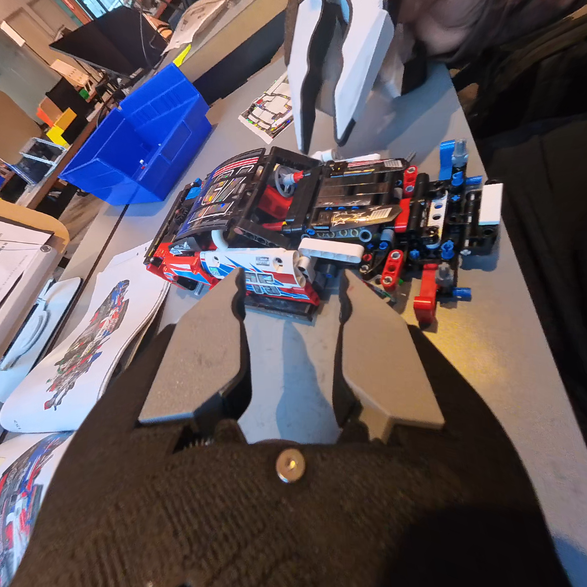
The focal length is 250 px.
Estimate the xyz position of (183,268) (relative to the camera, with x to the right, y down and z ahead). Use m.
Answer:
(-0.096, -0.021, 0.214)

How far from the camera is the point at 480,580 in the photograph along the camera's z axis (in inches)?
1.46

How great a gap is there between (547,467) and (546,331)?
0.120 meters

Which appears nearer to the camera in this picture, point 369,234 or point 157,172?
point 369,234

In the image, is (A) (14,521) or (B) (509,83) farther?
(B) (509,83)

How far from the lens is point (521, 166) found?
0.239 m

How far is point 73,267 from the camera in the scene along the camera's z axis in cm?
53.0

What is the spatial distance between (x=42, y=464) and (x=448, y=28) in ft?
1.596

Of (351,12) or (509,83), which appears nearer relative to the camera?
(351,12)

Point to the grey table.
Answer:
(460, 365)

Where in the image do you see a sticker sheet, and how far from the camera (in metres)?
(270, 114), 0.370 metres

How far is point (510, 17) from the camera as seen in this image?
0.641 ft

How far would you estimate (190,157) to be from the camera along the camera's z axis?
0.455 m

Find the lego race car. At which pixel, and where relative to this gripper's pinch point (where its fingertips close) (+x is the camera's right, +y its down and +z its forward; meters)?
(222, 206), offset (-0.050, -0.046, 0.021)

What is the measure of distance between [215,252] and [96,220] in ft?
2.039

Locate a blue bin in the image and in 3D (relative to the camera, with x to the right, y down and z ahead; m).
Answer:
(136, 152), at (-0.389, -0.349, 0.611)

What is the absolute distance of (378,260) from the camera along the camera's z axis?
0.146 metres

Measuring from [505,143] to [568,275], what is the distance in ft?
0.536

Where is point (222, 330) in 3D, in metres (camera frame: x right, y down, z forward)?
(-0.026, 0.013, 0.089)

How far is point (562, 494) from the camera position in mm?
92

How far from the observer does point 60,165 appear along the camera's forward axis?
1428 millimetres
